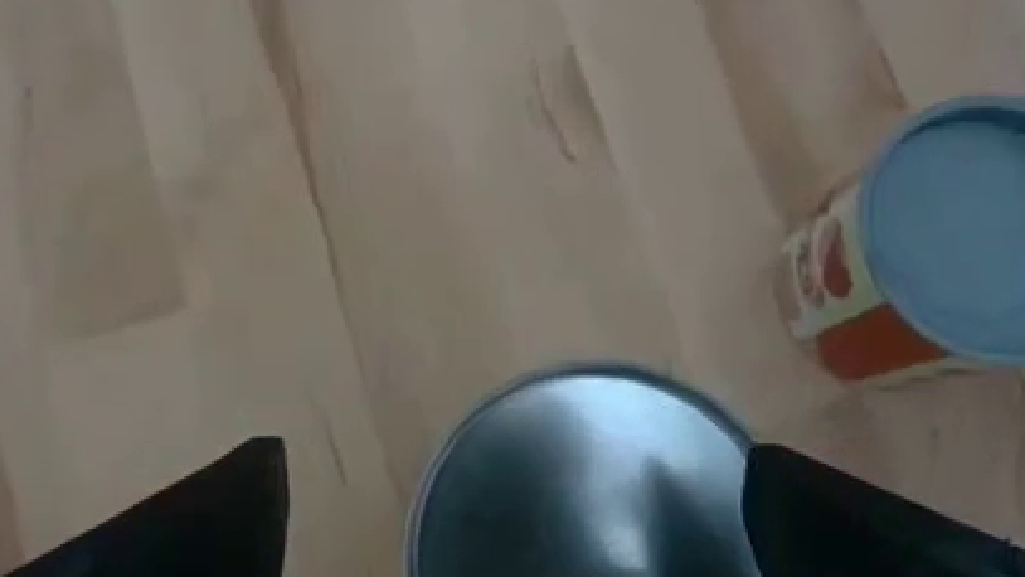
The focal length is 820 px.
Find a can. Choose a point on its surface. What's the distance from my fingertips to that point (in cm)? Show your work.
Where the fingertips would meet: pixel (537, 488), depth ≈ 11.0 cm
Can: pixel (963, 260), depth ≈ 19.3 cm
Ahead = object depth - fingertip depth = 19.3 - 11.0 = 8.3 cm
Right of the fingertips ≈ 10.9 cm
Down from the fingertips ≈ -3.9 cm
Straight-line distance = √(ahead² + right² + down²) = √(8.3² + 10.9² + (-3.9)²) = 14.2 cm
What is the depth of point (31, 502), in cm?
23.9
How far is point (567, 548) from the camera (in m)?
0.13
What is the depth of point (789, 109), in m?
0.25
